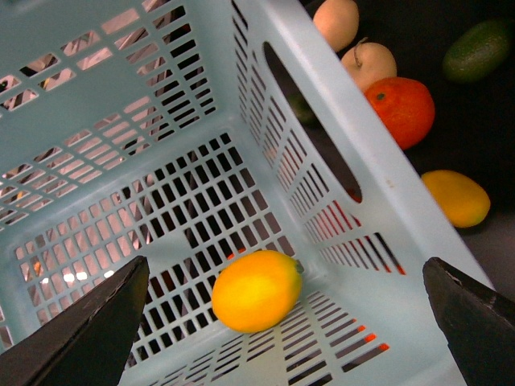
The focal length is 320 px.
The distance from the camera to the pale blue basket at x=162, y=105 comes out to twenty-nine centimetres.
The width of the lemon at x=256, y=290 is eight centimetres.
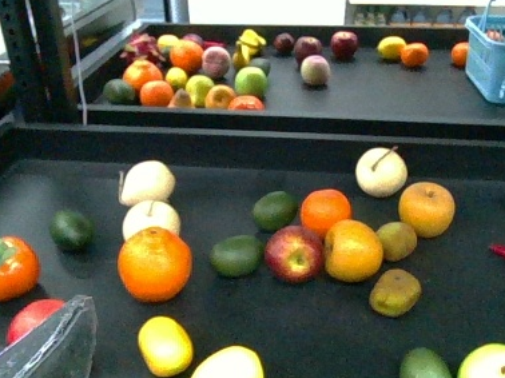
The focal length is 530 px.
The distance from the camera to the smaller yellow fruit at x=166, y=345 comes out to sixty centimetres.
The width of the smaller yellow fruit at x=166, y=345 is six centimetres.
